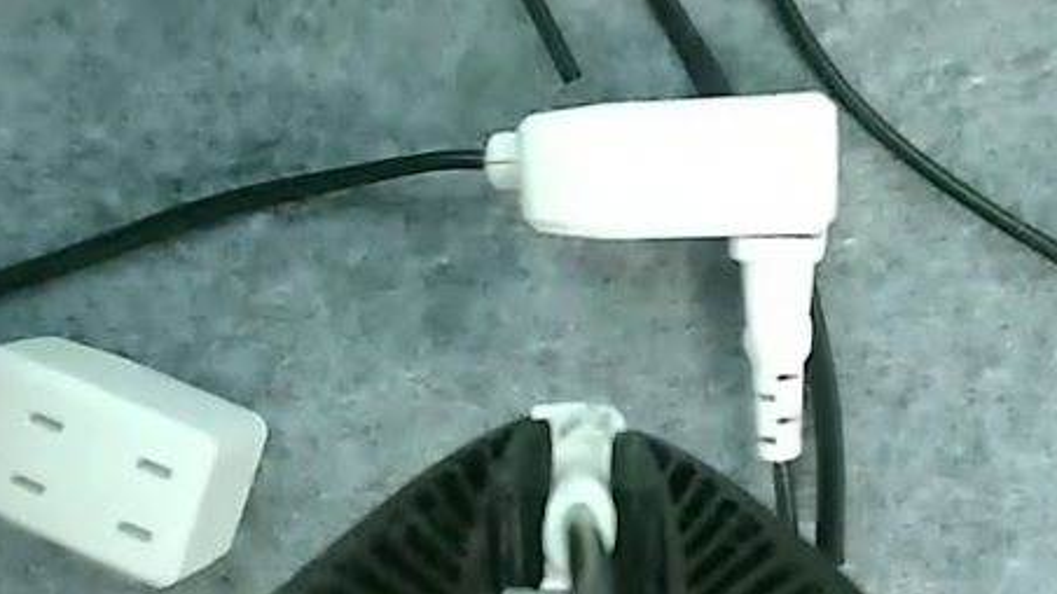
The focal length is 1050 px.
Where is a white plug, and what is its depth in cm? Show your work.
Location: (90, 447)
Edge pixels: (57, 544), (133, 363)
Apparent size = √((133 − 57)² + (544 − 363)²) = 196 px
Real size ≈ 3.3 cm
Distance from the camera = focal length × real size ÷ apparent size = 1050 × 3.3 ÷ 196 = 17.7 cm
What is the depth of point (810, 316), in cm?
18.2
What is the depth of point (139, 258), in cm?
19.6
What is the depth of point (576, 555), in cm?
11.7
